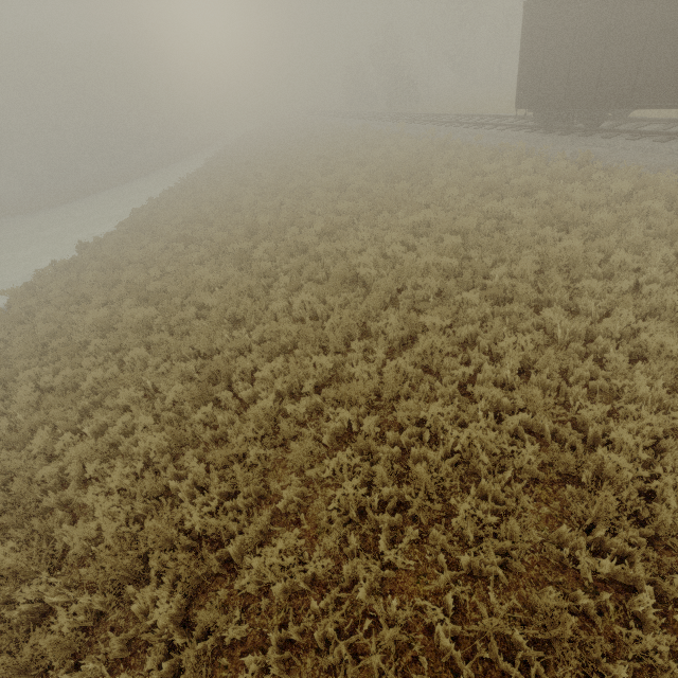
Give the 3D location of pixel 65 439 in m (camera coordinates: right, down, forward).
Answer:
(-5.50, 2.01, 6.81)

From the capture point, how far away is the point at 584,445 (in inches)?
196

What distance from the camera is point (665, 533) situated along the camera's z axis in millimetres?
3980

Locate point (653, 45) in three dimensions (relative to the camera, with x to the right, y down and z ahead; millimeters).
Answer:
(9714, -9092, 10484)

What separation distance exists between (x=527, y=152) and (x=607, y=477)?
1541 centimetres

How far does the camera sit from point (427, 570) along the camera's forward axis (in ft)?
13.8

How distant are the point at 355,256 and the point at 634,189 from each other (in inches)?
361

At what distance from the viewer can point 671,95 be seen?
10.5 m

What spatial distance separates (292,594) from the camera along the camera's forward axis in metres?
4.31

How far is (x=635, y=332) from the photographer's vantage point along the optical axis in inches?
252

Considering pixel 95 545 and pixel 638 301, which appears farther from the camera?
pixel 638 301

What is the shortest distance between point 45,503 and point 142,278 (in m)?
9.03

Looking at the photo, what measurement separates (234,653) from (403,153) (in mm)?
20813

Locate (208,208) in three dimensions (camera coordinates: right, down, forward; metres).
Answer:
(-7.41, -7.41, 19.19)

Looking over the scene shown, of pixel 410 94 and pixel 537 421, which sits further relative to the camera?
pixel 410 94

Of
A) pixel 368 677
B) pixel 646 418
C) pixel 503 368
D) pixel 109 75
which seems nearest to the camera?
pixel 368 677

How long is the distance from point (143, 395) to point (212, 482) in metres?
3.32

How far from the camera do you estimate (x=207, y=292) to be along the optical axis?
10.6 m

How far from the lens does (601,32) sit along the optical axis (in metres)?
11.6

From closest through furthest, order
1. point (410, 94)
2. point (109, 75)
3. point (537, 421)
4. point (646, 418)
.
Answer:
point (646, 418)
point (537, 421)
point (410, 94)
point (109, 75)

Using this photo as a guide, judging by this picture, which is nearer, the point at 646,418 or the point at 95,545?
the point at 646,418
